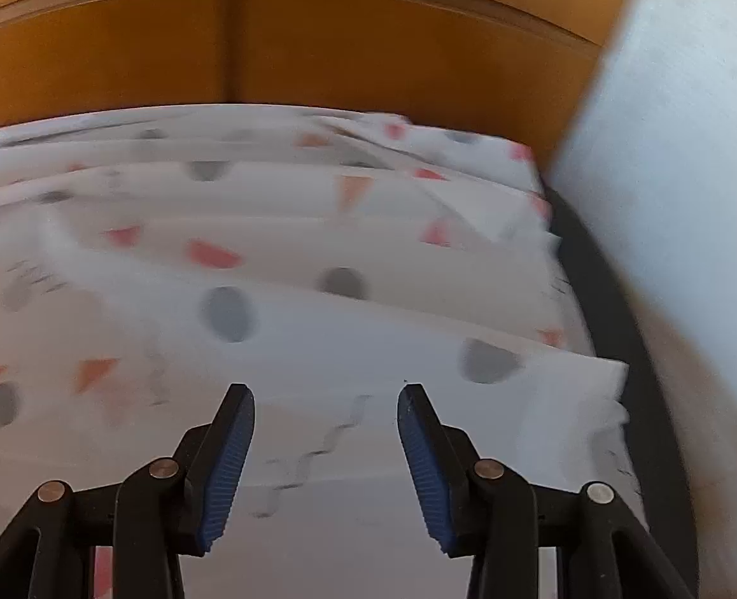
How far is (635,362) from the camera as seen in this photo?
0.291m

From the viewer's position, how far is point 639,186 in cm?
33.1

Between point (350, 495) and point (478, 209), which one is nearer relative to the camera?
point (350, 495)

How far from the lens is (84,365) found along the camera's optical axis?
7.28 inches

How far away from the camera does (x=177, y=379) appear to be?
0.197 metres

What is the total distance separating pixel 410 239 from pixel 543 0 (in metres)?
0.287

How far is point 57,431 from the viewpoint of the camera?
0.158m

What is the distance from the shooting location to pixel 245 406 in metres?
0.105

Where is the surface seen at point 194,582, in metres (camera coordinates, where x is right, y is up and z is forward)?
(-0.079, -0.139, 0.139)

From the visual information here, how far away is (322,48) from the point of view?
0.980ft

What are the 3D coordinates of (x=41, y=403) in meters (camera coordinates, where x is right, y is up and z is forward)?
(-0.189, -0.064, 0.163)

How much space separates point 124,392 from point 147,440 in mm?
33

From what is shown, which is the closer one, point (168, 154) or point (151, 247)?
point (151, 247)

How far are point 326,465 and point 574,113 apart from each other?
18.23 inches

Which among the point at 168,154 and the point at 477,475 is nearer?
the point at 477,475

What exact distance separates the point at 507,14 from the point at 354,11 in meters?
0.151

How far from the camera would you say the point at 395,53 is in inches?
12.28
